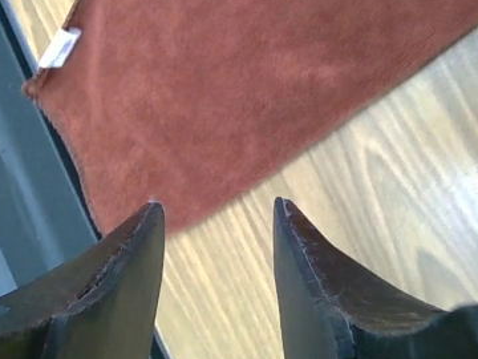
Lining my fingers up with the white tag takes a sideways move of 101 mm to the left.
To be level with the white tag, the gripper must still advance 166 mm.
